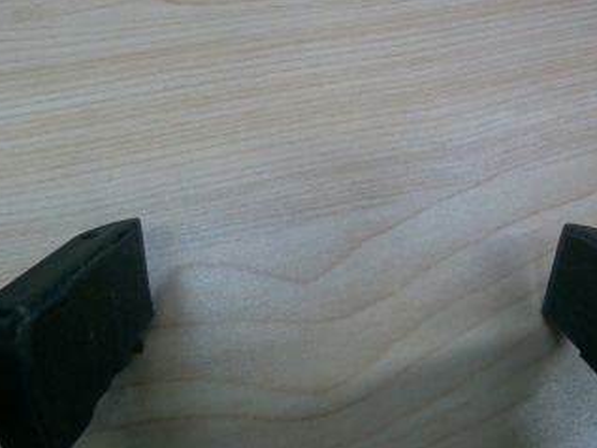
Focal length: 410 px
Query: Estimate, in the real 3D scene, the distance from point (x=515, y=162) to point (x=500, y=93).
[a] 2.8 cm [b] 1.6 cm
Result: a
Query: Estimate, in the real 3D scene, the distance from point (x=405, y=272) to point (x=462, y=400).
[a] 4.0 cm [b] 2.6 cm
Result: a
Query: Estimate, in the real 3D scene, the distance from point (x=326, y=106) to point (x=300, y=27).
[a] 7.7 cm [b] 0.7 cm [c] 3.5 cm [d] 1.6 cm
Result: c
Query: the depth at point (x=345, y=48)?
[a] 25.8 cm [b] 15.0 cm
Result: b
Query: What's the z-distance of point (x=300, y=27) from the camera?
[a] 15.2 cm [b] 27.9 cm
Result: a
Query: Estimate the distance from the camera to point (x=515, y=162).
[a] 24.2 cm [b] 42.4 cm [c] 74.3 cm [d] 13.8 cm
Result: d
Query: Would point (x=462, y=400) be farther from the viewpoint than point (x=500, y=93)?
[a] No [b] Yes
Result: a
Query: What depth would a depth sensor at the camera report for point (x=405, y=272)?
[a] 26.4 cm [b] 116.5 cm [c] 55.5 cm [d] 12.6 cm
Result: d
